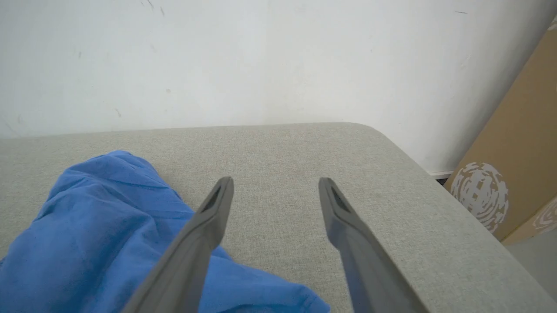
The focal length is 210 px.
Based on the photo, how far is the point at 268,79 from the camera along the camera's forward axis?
19.25 inches

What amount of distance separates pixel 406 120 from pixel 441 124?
13.5cm

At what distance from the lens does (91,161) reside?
0.203m

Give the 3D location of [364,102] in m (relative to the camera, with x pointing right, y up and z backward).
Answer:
(0.226, 0.186, -0.560)

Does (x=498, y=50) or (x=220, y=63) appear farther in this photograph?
(x=498, y=50)

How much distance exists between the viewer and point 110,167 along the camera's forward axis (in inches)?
8.16

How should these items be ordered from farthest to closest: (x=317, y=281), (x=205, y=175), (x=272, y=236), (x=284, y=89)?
(x=284, y=89), (x=205, y=175), (x=272, y=236), (x=317, y=281)

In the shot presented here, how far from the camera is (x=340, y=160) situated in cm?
34.1

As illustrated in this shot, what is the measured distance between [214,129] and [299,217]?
0.878 feet

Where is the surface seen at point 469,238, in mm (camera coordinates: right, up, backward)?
(220, -76, -236)

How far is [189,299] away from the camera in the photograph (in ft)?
0.203

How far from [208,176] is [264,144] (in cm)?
12.1

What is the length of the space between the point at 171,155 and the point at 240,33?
11.36 inches

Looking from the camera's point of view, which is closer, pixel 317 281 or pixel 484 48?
pixel 317 281

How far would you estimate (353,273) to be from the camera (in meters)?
0.070

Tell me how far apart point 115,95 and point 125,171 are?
366mm

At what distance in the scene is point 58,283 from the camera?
13.1 cm

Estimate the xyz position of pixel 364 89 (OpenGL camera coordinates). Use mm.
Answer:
(218, 213, -538)

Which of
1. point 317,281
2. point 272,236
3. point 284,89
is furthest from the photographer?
point 284,89

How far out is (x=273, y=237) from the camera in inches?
8.68

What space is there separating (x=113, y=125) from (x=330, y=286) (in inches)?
23.13

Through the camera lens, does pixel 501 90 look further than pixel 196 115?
Yes

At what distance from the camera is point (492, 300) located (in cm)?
18.0
